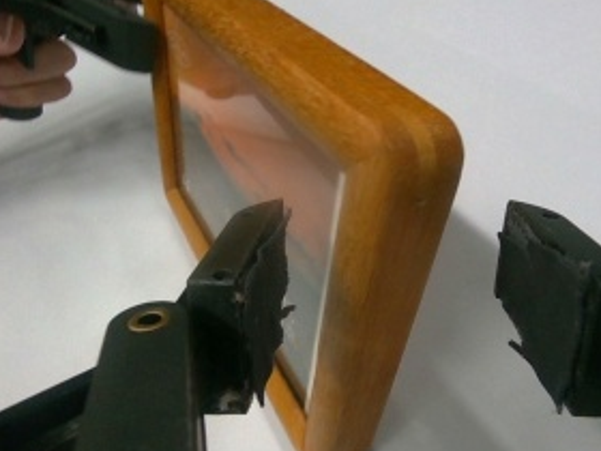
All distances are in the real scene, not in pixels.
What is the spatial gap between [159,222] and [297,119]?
0.191 metres

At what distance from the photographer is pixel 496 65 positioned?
0.885ft

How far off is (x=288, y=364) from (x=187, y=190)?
11.5 centimetres

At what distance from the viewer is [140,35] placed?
0.196 meters

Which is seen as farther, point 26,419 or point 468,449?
point 468,449

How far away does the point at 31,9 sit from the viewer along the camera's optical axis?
0.207 m

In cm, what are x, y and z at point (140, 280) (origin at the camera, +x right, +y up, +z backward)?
(-7.7, -2.7, -23.8)

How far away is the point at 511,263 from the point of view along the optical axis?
8.9 centimetres

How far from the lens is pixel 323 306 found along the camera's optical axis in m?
0.096

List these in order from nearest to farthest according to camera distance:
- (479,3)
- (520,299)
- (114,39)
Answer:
1. (520,299)
2. (114,39)
3. (479,3)

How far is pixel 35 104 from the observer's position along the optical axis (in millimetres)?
283

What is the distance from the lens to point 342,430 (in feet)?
0.423

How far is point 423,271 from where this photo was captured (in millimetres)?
84

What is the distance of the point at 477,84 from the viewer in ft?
0.863

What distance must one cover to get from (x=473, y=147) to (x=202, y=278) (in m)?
0.196

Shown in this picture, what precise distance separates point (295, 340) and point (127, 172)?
20.8cm

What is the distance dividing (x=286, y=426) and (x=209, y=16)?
0.128 metres

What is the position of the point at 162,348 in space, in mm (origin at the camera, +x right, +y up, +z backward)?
(-18, -16, -63)

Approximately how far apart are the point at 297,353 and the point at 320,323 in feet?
0.137

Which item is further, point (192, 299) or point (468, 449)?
point (468, 449)

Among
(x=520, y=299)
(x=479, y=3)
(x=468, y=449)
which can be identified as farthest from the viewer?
(x=479, y=3)

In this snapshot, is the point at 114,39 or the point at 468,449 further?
the point at 114,39

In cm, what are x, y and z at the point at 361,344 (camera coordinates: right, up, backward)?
(1.3, -2.5, -9.7)
